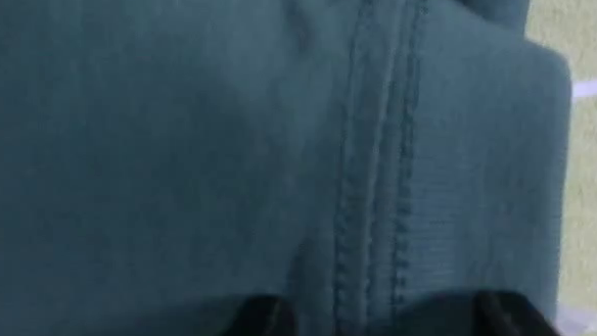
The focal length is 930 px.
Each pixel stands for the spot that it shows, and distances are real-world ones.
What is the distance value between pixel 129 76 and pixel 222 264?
0.094 ft

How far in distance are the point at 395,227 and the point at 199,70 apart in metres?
0.034

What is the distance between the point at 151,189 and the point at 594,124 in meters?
0.073

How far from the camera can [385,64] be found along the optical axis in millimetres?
124

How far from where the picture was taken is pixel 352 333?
12.4cm

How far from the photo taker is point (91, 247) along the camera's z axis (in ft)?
0.432

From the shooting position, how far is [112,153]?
0.426 ft

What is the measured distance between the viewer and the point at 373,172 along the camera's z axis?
0.407 ft

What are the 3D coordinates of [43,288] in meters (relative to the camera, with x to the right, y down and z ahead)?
(-0.035, 0.017, 0.133)

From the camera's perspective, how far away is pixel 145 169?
12.9cm

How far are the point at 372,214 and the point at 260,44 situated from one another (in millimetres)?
28

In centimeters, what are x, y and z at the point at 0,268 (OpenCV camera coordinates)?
(-4.2, 1.4, 13.4)

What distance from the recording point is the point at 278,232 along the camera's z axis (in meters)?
0.127

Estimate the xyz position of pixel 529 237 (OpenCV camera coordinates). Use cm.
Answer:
(3.2, 1.0, 12.8)

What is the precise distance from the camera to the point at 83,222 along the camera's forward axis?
13.2 centimetres

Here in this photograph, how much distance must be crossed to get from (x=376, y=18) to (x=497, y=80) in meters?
0.019

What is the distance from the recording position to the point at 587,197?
153 mm

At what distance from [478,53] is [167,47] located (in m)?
0.043
